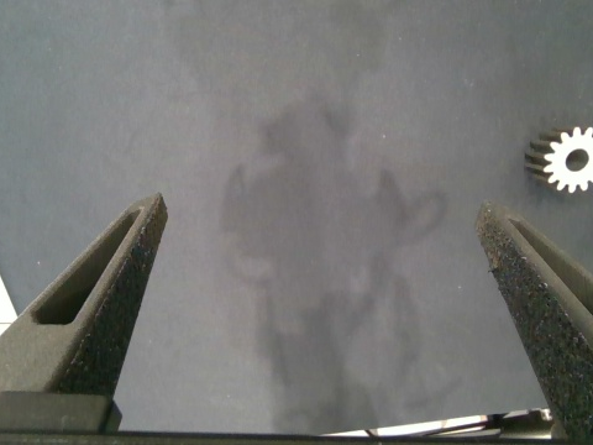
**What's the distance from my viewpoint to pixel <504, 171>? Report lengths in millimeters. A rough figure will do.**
about 293 millimeters

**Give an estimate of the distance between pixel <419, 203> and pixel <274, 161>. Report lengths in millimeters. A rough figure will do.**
about 112 millimeters

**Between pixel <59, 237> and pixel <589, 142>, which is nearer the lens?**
pixel <589, 142>

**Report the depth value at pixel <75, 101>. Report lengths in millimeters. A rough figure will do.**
about 282 millimeters

